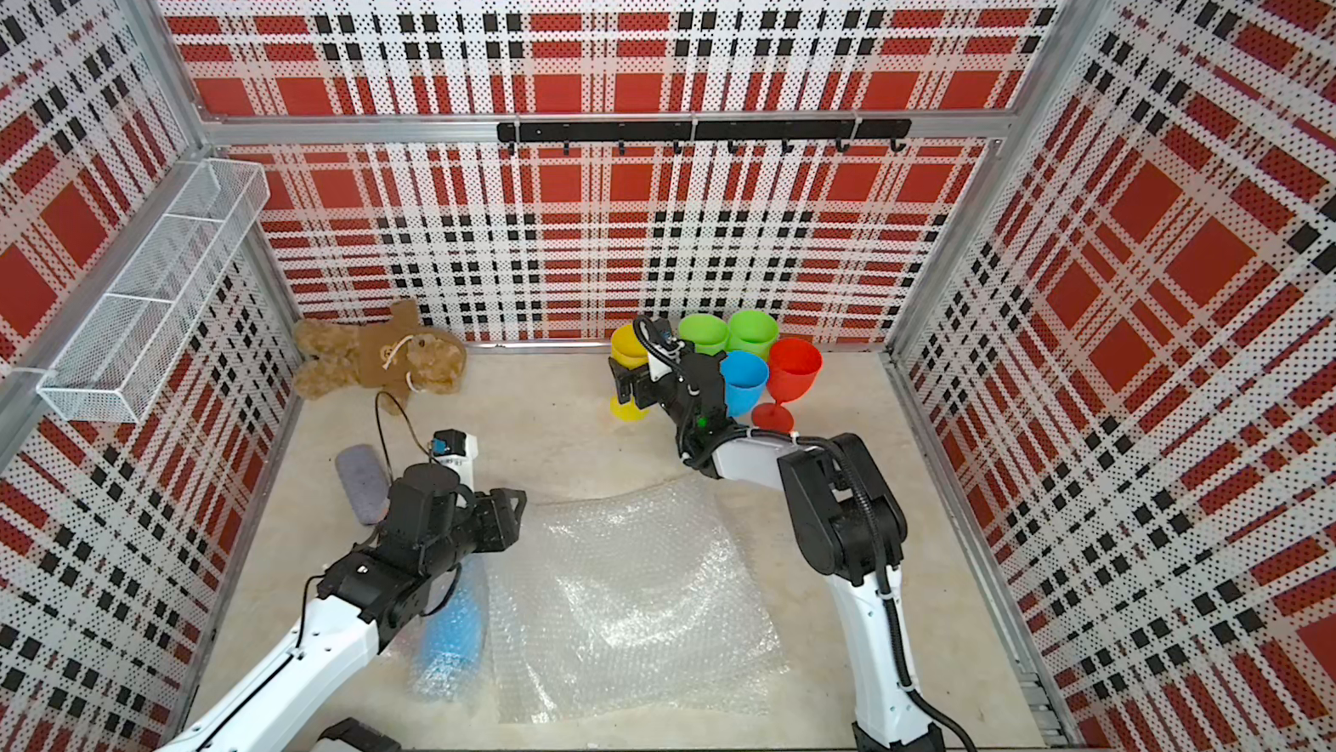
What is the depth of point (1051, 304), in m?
0.88
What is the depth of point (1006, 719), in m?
0.81
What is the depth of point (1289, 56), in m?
0.58
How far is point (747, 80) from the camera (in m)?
0.88
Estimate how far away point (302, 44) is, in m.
0.83
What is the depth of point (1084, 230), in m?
0.82
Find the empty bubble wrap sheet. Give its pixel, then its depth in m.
(642, 601), 0.869 m
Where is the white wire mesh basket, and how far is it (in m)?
(101, 367), 0.697 m
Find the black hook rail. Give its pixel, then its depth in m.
(732, 131), 0.900 m
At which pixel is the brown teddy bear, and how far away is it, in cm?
(397, 357), 111.4 cm
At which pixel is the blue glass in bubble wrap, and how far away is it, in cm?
(450, 642), 78.7 cm
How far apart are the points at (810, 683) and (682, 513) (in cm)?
28.5
